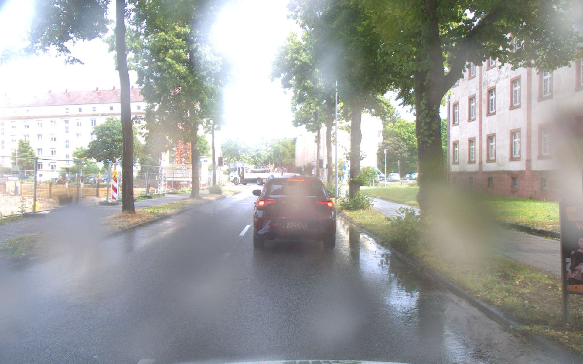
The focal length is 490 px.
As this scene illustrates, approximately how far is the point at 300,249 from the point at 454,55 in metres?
4.91

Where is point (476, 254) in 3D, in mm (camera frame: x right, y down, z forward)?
(3188, 1277, 8690)

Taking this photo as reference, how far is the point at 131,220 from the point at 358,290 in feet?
29.5

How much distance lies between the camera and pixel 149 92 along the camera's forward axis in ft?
94.9

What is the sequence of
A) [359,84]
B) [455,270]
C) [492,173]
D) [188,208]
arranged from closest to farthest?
[455,270], [359,84], [188,208], [492,173]

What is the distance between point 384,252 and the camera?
9.85 m

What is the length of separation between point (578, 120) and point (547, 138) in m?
3.23

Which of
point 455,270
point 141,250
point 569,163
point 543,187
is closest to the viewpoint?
point 455,270

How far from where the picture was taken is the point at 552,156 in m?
28.1

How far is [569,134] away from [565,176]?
2.21 meters

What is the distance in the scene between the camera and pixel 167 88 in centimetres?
2681

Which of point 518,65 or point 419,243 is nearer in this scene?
point 419,243

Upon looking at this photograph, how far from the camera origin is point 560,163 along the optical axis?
27.4 metres

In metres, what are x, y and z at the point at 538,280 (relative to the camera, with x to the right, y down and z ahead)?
(3.35, 1.33, 6.77)

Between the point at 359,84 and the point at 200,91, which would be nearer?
the point at 359,84

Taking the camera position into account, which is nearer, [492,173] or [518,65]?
[518,65]

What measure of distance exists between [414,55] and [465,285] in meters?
5.21

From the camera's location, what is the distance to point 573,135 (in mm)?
26202

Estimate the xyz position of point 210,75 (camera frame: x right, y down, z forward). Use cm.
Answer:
(-484, -560, 2765)

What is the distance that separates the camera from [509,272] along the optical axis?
7264 millimetres

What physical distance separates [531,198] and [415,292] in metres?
24.2

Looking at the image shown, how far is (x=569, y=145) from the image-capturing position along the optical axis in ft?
87.2

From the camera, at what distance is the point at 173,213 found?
20.8m
